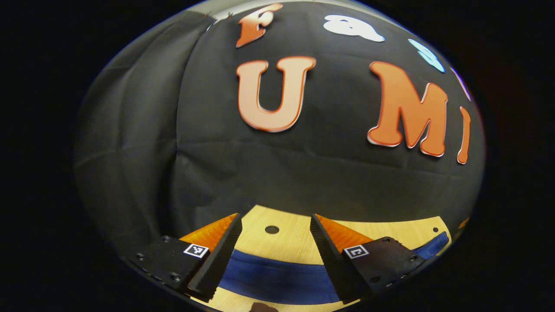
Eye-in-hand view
Weighing the black booth wall at x=277, y=173 against the spot at pixel x=281, y=82 for camera distance, the nearer is the spot at pixel x=281, y=82.
The camera sees the table at x=290, y=236 at a depth of 450 millimetres.
Weighing the spot at pixel x=354, y=175 against the spot at pixel x=222, y=245 for camera distance, the nearer is the spot at pixel x=222, y=245.
Between the spot at pixel x=230, y=60 and the spot at pixel x=360, y=76, the one that comes first in depth is the spot at pixel x=360, y=76.
The estimated depth of the spot at pixel x=301, y=224 from the camera is 525 millimetres.
The spot at pixel x=281, y=200 sits 554 millimetres from the camera.
The black booth wall at x=277, y=173 and the spot at pixel x=360, y=76 sit about 488 millimetres from each other.
